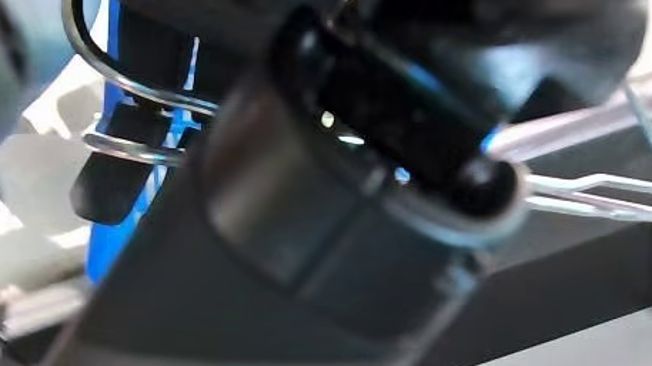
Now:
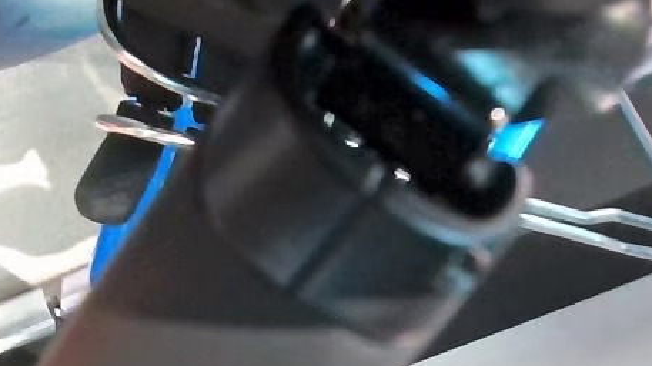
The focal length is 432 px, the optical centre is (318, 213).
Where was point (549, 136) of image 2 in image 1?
hidden
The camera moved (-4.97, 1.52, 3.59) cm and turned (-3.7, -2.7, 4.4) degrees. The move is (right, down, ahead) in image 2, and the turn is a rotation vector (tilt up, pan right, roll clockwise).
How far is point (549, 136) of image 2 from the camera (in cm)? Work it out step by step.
Same point in image 1: hidden, so can't triangulate
Depth ≈ 44.2 cm
